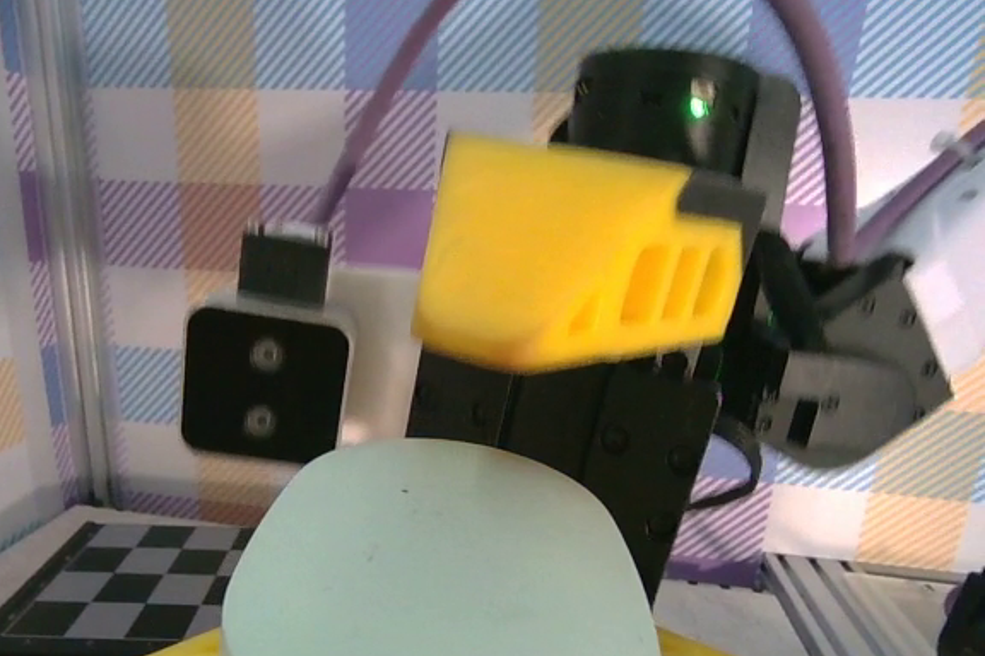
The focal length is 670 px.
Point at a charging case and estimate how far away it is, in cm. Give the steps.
Pixel: (440, 641)
Edge pixels: (223, 625), (652, 625)
Span in the image = 652 - 223 = 429 px
Physical span ~ 4.1 cm
Depth = focal length * physical span / span in the image = 670 * 4.1 / 429 = 6.4 cm
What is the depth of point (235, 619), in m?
0.062
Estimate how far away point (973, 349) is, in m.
0.229
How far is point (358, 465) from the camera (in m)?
0.086
